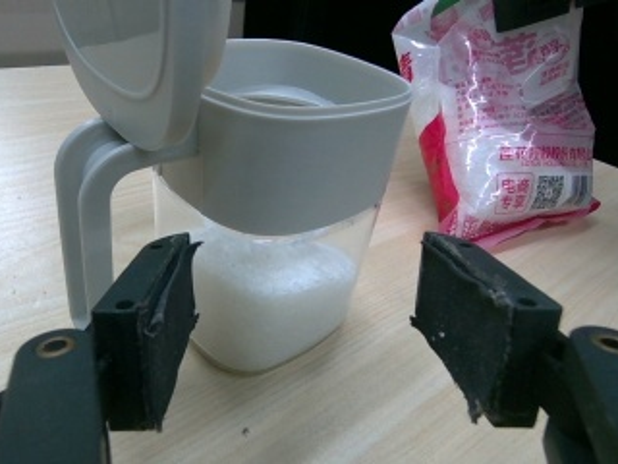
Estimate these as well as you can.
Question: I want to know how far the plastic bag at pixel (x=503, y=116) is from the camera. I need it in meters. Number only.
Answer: 0.275

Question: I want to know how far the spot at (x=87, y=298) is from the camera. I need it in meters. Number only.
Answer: 0.103

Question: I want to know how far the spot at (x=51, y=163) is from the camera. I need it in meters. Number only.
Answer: 0.267

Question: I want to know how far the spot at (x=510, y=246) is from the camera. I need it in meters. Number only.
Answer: 0.274

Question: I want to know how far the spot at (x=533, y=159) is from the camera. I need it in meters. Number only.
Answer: 0.270

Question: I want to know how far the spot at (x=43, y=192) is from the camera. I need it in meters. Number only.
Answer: 0.237

